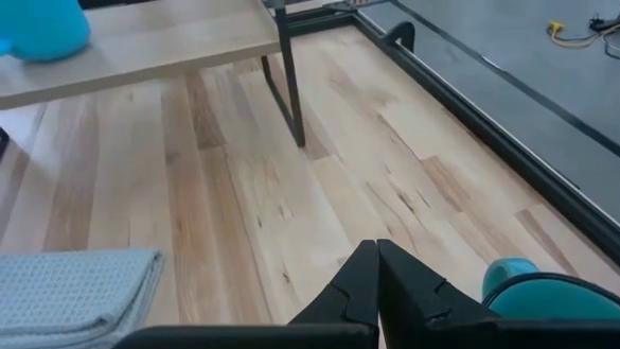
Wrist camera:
- Someone behind the camera is looking at the blue mug seen at <43, 24>. Which way should they turn their head to see the teal mug seen at <528, 293>, right or left?
- right
- Would pushing the teal mug seen at <528, 293> to the right, as seen from the camera, move it toward the blue mug seen at <43, 24>?
- no
- If this photo were flipped upside down, would the teal mug seen at <528, 293> appear above the blue mug seen at <43, 24>?
- yes
